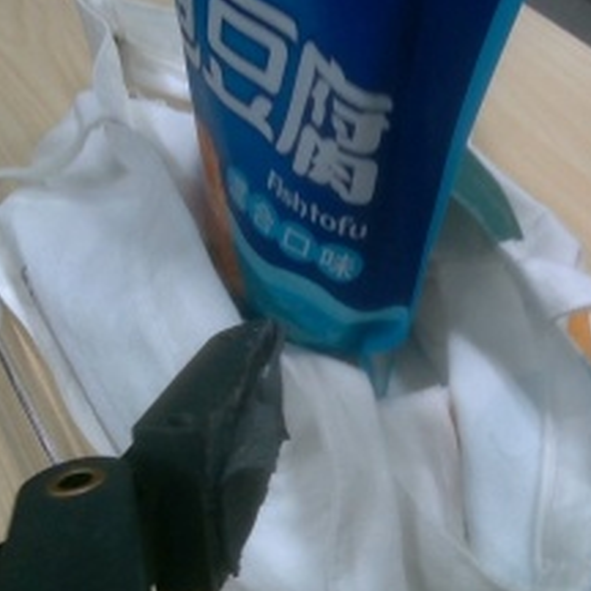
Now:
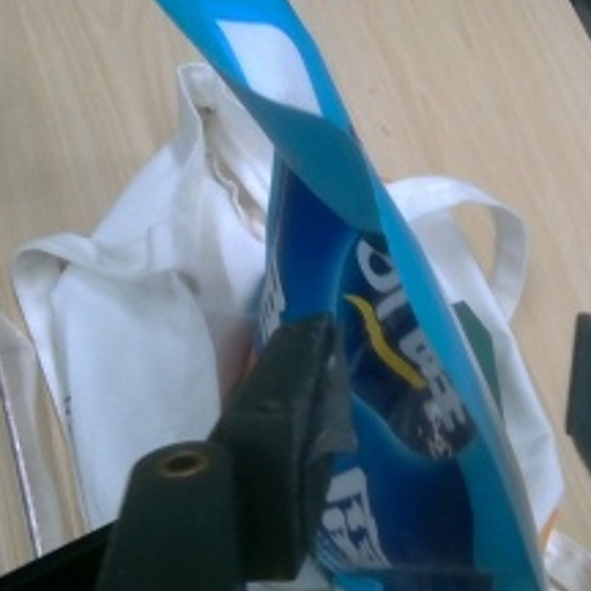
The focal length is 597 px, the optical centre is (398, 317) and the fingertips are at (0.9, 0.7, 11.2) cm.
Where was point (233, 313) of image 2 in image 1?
[185, 175]
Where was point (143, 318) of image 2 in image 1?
[94, 202]
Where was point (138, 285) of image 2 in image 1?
[81, 182]
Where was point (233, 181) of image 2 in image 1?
[159, 98]
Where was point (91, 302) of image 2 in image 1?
[36, 205]
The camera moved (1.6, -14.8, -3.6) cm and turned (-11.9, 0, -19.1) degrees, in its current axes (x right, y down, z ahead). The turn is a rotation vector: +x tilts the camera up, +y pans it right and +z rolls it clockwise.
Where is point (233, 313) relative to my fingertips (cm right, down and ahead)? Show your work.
Same point in image 1: (185, 175)
Lens distortion: small
With the camera's turn undone = (185, 175) rotated by (11.9, 0, 19.1) degrees = (251, -33)
Disparity in y = -33 - 313 = -346 px
Pixels from centre = -33 - 317 = -350 px
Depth = (focal length * move down - pixels from centre * move ahead) / disparity = (597 * (-14.8) - (-350) * (-3.6)) / (-346) = (-8835.6 - 1260) / (-346) = -10095.6 / (-346) = 29.2 cm
Right of the camera = (x - centre x) * depth / focal length = (233 - 398) * 29.2 / 597 = -8.1 cm
Down from the camera = (y - centre y) * depth / focal length = (313 - 317) * 29.2 / 597 = -0.2 cm
Offset = (right, down, depth) - fingertips = (-8.1, -0.2, 29.2) - (0.9, 0.7, 11.2) = (-9.0, -0.9, 18.0) cm
Between the fingers? no
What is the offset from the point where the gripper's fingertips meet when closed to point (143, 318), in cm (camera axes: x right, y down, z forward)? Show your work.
Same point in image 1: (94, 202)
Lens distortion: small
With the camera's turn undone = (94, 202) rotated by (11.9, 0, 19.1) degrees = (149, -36)
Disparity in y = -36 - 318 = -354 px
Pixels from centre = -36 - 317 = -353 px
Depth = (focal length * move down - pixels from centre * move ahead) / disparity = (597 * (-14.8) - (-353) * (-3.6)) / (-354) = (-8835.6 - 1270.8) / (-354) = -10106.4 / (-354) = 28.5 cm
Right of the camera = (x - centre x) * depth / focal length = (143 - 398) * 28.5 / 597 = -12.2 cm
Down from the camera = (y - centre y) * depth / focal length = (318 - 317) * 28.5 / 597 = 0.0 cm
Offset = (right, down, depth) - fingertips = (-12.2, 0.0, 28.5) - (0.9, 0.7, 11.2) = (-13.1, -0.7, 17.3) cm
Between the fingers? no
